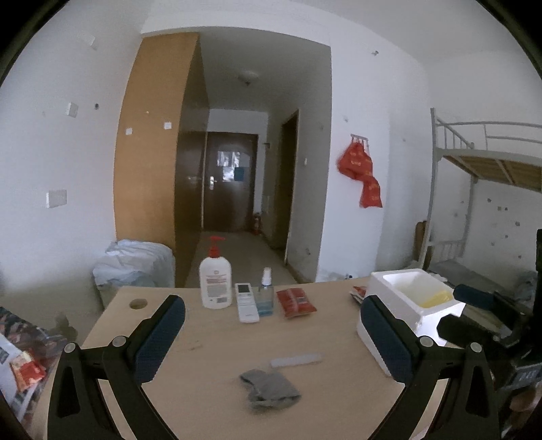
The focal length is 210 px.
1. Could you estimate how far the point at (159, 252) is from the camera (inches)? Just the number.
56.4
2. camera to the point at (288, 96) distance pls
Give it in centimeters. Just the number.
258.0
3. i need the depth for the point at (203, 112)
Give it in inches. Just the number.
105.1
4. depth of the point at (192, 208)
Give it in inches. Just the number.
100.8
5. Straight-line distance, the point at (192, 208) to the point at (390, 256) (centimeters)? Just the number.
249.6
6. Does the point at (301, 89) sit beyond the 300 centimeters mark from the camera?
No
